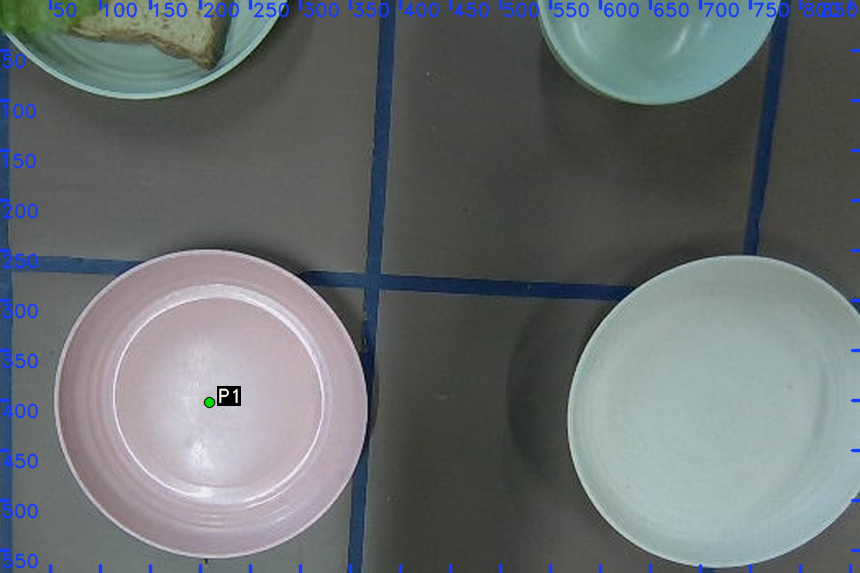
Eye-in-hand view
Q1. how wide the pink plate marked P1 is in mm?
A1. That'd be about 203mm.

